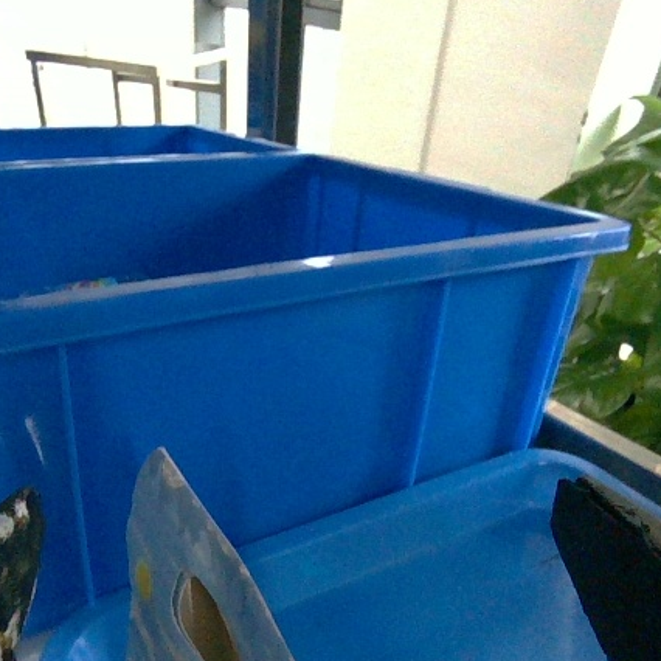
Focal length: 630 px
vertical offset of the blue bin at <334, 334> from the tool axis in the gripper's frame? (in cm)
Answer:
down: 7 cm
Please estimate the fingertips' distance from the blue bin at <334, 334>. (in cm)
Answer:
21 cm
